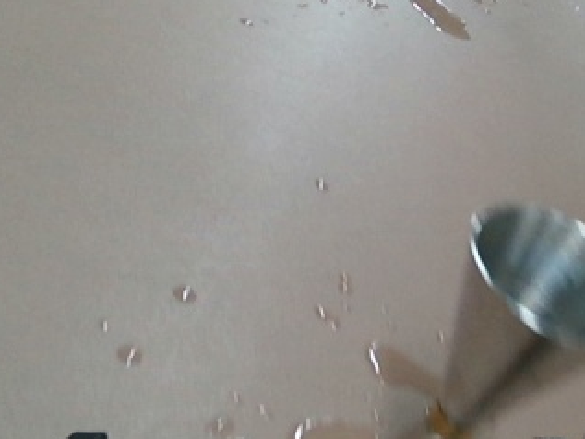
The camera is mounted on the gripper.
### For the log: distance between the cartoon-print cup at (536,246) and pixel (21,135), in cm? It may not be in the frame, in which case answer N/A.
N/A

### What's the spatial distance between pixel (37,403) and pixel (327,259), in cm?
14.2 centimeters.

### Give the pixel coordinates of the metal cup. It may not be in the frame, in which case answer N/A.
(506,360)

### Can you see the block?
No.

